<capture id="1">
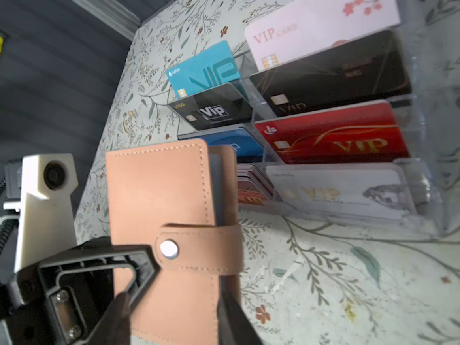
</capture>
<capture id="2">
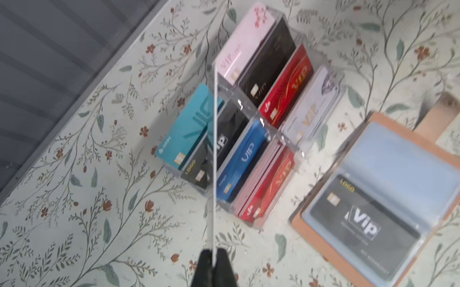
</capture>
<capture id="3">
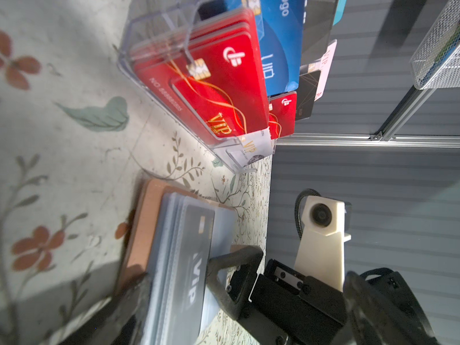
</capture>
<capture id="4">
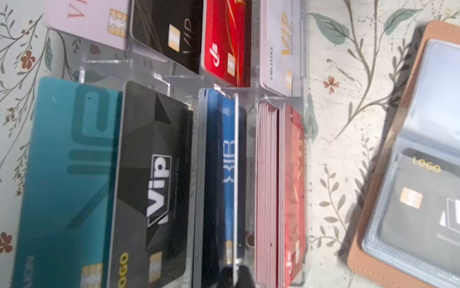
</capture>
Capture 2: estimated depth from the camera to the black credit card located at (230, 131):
28.6 cm
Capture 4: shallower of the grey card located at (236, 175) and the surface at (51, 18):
the surface at (51, 18)
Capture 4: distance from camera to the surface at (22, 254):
10.6 cm
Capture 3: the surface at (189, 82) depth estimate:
10.2 cm
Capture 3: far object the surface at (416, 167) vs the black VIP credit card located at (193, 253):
the surface at (416, 167)
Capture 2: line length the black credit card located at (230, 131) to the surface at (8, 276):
43.5 cm
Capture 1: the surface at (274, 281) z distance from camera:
25.5 cm
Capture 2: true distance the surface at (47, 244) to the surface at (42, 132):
20.1 cm
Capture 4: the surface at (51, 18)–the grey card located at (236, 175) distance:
10.9 cm
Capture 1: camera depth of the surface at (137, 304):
15.1 cm
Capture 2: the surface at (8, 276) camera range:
41.3 cm
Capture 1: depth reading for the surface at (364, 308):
21.0 cm
